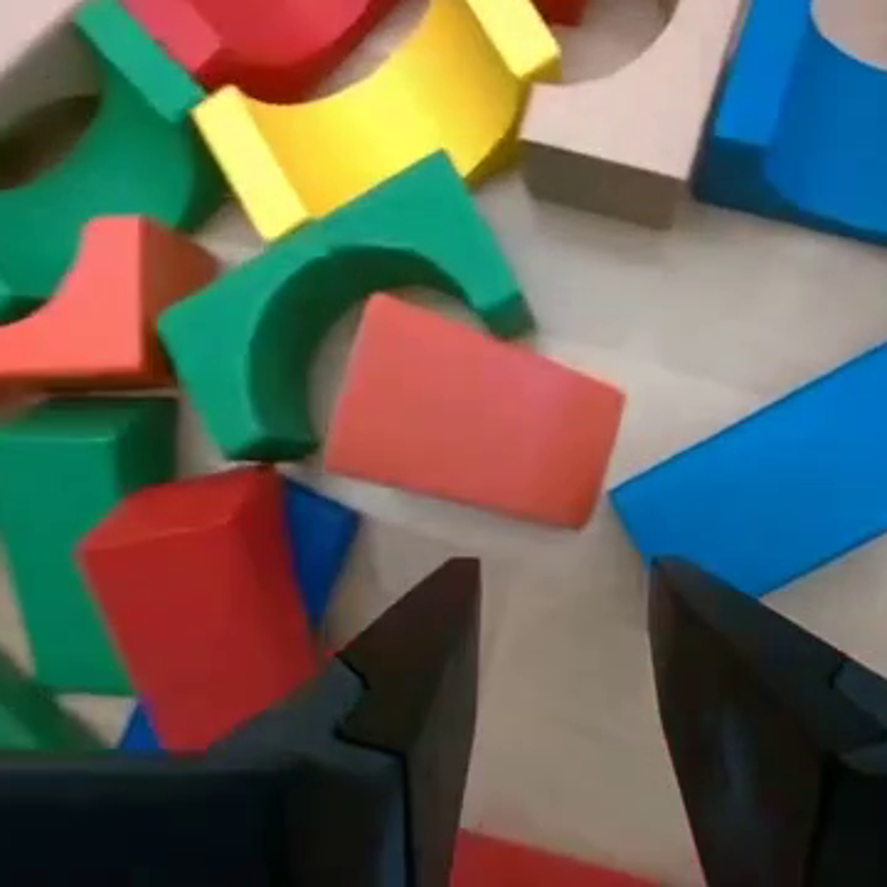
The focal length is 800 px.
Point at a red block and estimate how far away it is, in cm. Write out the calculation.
Location: (183, 558)
Opposite edges: (116, 645), (289, 567)
Apparent size = √((289 - 116)² + (645 - 567)²) = 190 px
Physical size ≈ 3.3 cm
Distance from the camera = focal length · physical size / apparent size = 800 · 3.3 / 190 = 13.9 cm
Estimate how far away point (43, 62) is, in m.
0.15
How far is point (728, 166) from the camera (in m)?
0.14
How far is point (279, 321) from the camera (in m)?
0.15
